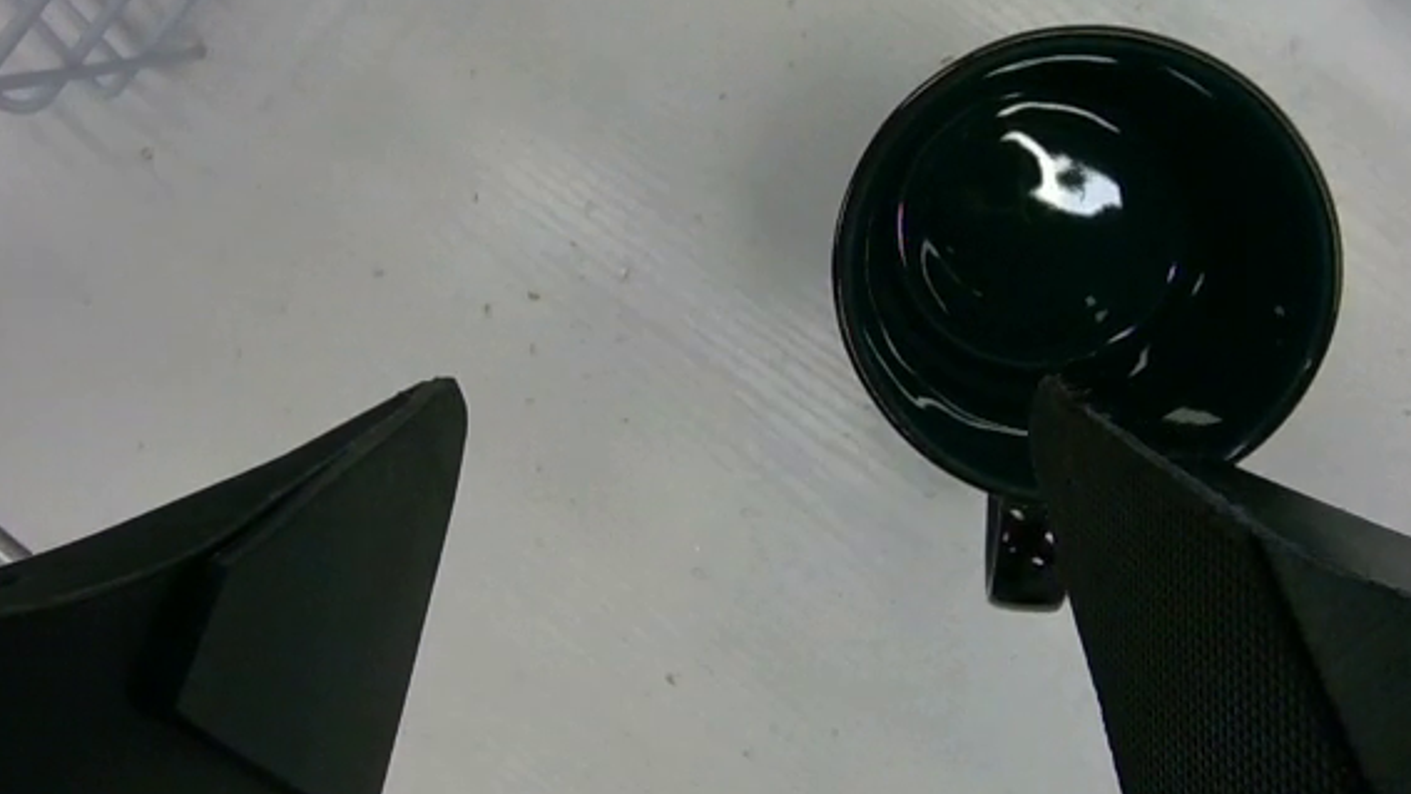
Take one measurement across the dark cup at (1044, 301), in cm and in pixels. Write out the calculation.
Physical size ≈ 8.7 cm
Edges: (893, 424), (1281, 111)
Size in pixels = sqrt((1281 - 893)^2 + (424 - 111)^2) = 499 px
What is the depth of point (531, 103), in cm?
27.8
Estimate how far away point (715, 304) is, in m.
0.276
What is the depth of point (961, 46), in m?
0.255
